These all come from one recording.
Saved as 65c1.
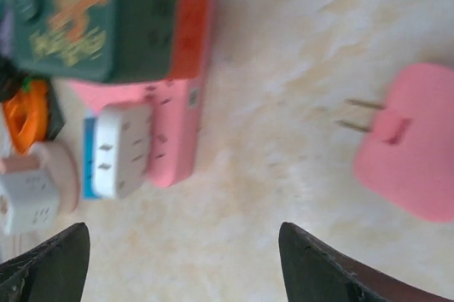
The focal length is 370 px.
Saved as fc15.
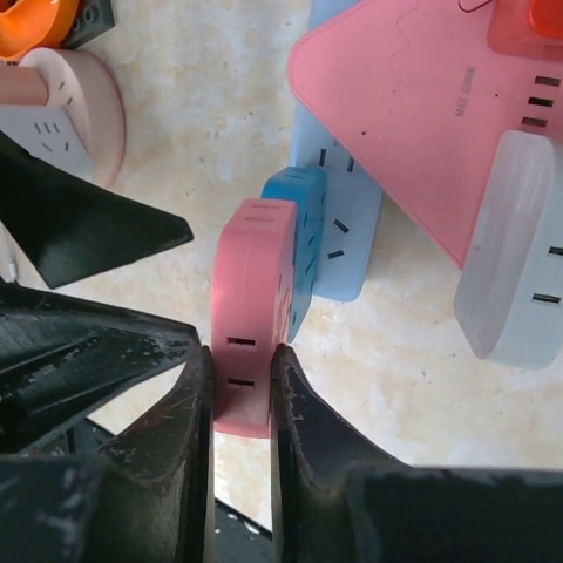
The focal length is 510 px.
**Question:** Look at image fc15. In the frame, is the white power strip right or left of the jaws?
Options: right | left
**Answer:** right

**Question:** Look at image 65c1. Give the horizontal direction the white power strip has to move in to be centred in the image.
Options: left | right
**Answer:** right

